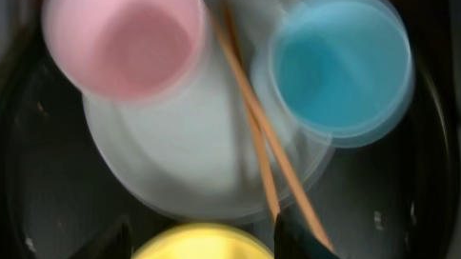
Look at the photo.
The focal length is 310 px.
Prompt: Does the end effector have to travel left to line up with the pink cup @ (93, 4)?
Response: yes

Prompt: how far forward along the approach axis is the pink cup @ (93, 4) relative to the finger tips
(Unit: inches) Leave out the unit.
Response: 4.2

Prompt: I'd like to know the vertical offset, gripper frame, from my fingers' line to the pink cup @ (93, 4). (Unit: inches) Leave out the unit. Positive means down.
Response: -2.2

